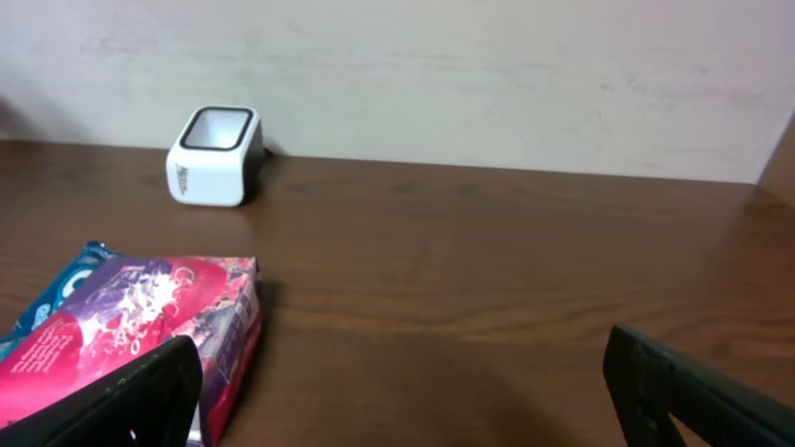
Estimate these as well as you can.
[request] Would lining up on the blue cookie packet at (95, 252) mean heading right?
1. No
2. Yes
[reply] 1
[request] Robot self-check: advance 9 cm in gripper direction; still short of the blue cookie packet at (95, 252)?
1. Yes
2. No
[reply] 1
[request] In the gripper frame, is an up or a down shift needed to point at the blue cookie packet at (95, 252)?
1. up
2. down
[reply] 2
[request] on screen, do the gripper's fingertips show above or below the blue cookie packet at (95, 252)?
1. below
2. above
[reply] 1
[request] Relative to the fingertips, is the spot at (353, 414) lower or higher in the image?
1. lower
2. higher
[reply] 1
